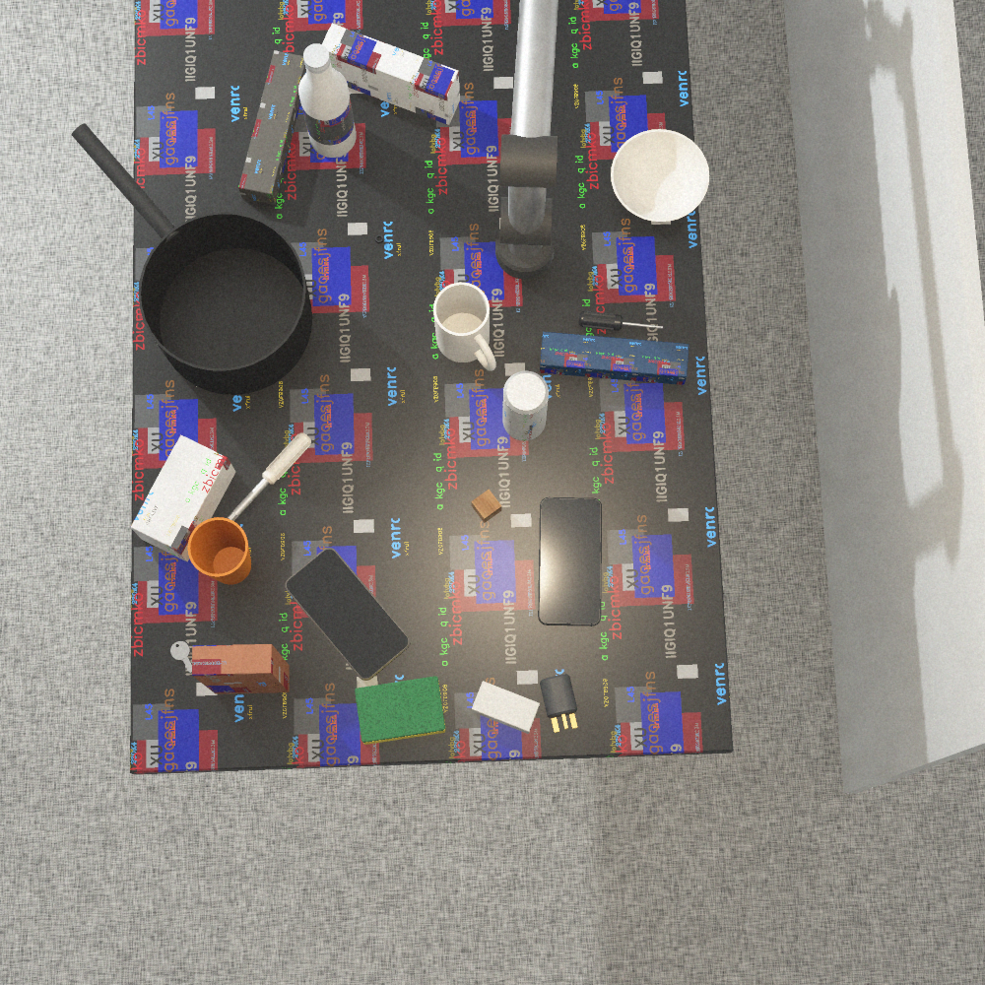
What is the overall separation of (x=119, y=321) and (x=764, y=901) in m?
1.425

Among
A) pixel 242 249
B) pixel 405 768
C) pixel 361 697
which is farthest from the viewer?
pixel 405 768

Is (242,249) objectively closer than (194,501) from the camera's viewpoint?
No

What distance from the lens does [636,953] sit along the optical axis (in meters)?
2.965

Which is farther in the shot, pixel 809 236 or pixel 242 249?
pixel 809 236

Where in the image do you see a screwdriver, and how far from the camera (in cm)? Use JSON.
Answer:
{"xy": [606, 321], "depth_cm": 235.2}

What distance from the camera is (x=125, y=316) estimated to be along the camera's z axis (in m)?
3.196

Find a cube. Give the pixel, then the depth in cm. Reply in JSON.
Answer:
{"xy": [486, 505], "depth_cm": 229.4}

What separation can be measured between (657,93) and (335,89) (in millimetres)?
438

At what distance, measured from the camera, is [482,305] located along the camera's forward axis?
2.305 metres

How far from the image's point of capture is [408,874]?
2.992m

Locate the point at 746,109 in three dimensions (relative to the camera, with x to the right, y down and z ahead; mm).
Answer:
(438, -661, 3276)

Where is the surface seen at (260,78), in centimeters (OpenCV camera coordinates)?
(-29.9, -53.5, 244.6)

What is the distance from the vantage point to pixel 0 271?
3.214 metres

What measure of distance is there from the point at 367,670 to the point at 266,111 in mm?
719

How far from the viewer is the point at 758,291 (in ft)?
10.511

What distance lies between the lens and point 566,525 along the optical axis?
2.307 m

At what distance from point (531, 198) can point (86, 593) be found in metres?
1.288

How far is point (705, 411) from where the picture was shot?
2347mm
